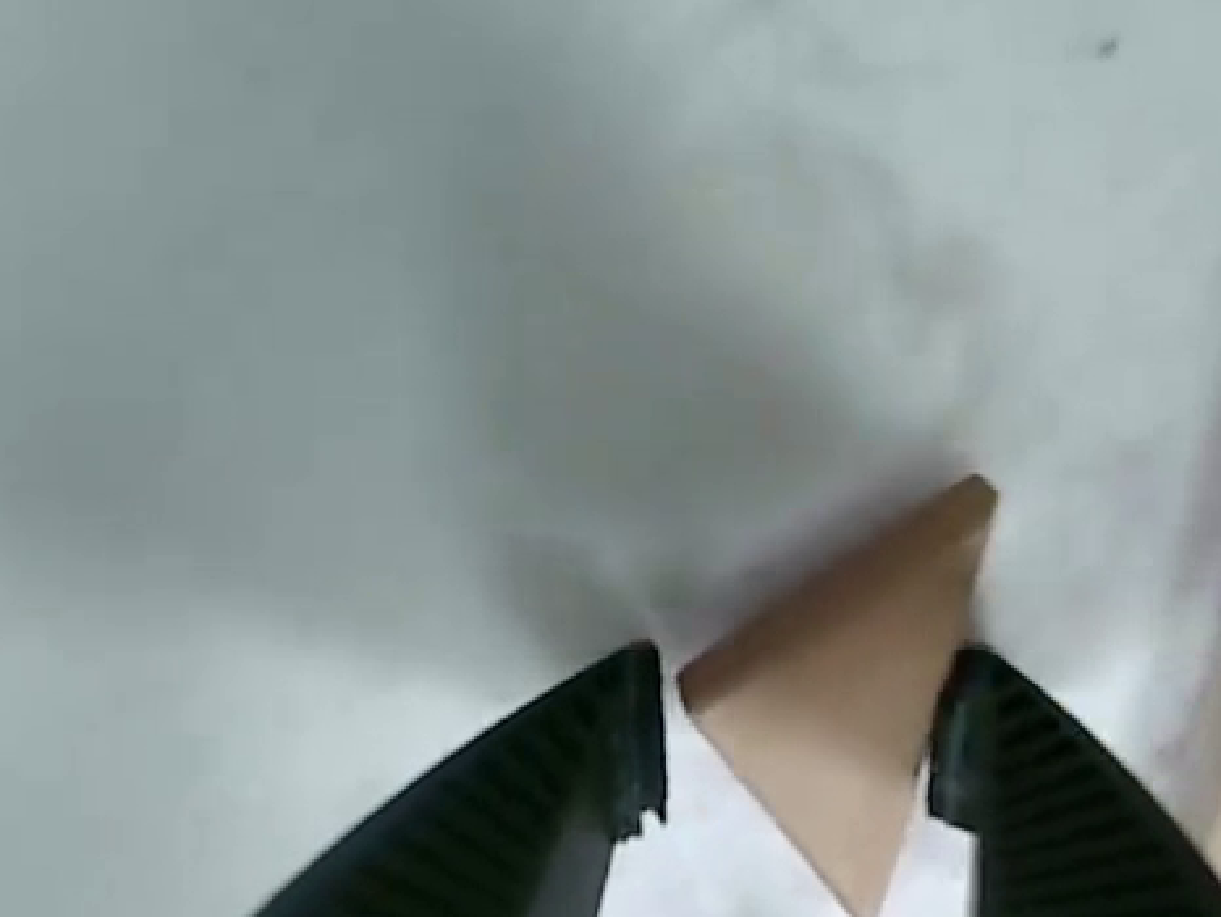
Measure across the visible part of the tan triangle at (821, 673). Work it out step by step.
True span ≈ 2.4 cm
Edge pixels: (720, 640), (934, 710)
Span in the image = √((934 - 720)² + (710 - 640)²) = 225 px
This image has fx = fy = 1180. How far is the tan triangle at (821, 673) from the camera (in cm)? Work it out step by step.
Depth = focal length · true span / span in the image = 1180 · 2.4 / 225 = 12.6 cm
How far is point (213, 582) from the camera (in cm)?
12.4
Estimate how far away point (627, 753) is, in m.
0.118
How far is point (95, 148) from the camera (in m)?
0.107
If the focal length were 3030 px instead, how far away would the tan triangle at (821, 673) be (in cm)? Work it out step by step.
Depth = focal length · true span / span in the image = 3030 · 2.4 / 225 = 32.3 cm
